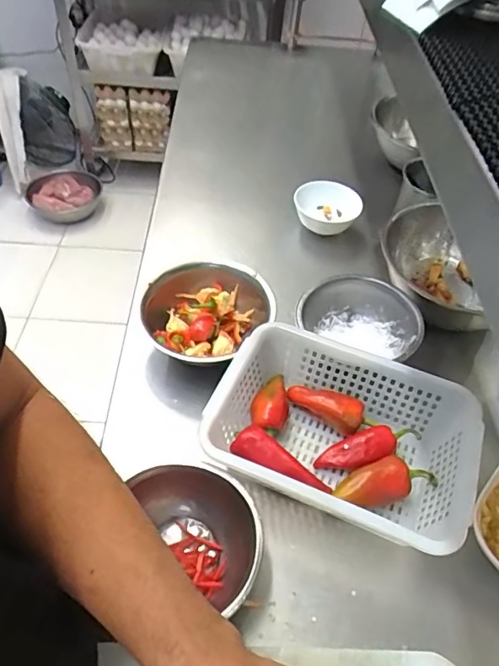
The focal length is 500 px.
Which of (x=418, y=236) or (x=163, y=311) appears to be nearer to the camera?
(x=163, y=311)

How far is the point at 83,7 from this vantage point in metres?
2.001

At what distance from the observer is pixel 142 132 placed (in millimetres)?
2047

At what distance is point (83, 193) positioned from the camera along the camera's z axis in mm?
2105

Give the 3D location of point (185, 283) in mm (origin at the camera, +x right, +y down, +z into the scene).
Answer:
(-89, -68, 689)

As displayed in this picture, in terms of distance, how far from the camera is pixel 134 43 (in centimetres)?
195.1

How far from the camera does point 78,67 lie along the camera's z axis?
194.4 cm

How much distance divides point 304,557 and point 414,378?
0.744 ft

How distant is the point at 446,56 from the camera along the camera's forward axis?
0.921 feet

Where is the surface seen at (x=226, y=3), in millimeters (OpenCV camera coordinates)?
(-89, -1265, 1915)

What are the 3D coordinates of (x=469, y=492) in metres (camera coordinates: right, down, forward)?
(0.215, 0.156, 0.485)

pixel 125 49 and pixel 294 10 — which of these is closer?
pixel 294 10

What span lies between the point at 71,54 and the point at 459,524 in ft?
6.848

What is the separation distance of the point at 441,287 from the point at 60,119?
6.517 ft

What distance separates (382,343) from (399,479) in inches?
8.29

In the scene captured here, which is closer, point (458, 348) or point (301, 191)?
point (458, 348)

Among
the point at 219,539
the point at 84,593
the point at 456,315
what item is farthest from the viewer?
the point at 456,315

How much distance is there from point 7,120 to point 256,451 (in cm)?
207.2

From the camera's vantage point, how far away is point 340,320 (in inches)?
27.38

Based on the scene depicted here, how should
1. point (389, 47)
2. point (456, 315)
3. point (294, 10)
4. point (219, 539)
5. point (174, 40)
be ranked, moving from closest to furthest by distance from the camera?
point (389, 47) → point (219, 539) → point (456, 315) → point (294, 10) → point (174, 40)

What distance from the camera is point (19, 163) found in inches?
82.34

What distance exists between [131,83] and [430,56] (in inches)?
74.78

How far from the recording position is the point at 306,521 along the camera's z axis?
1.743ft
